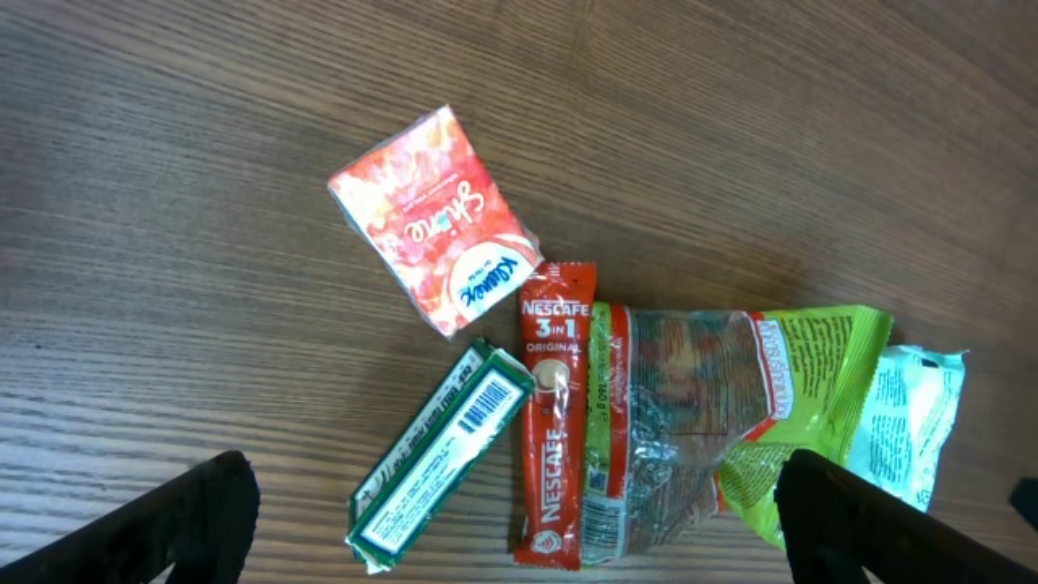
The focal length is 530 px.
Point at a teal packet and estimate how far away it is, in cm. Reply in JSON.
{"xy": [484, 390], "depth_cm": 20.9}
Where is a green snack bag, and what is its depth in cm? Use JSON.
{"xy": [823, 343], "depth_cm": 25.9}
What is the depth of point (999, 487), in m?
0.405
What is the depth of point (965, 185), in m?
0.328
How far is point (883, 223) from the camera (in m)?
0.310
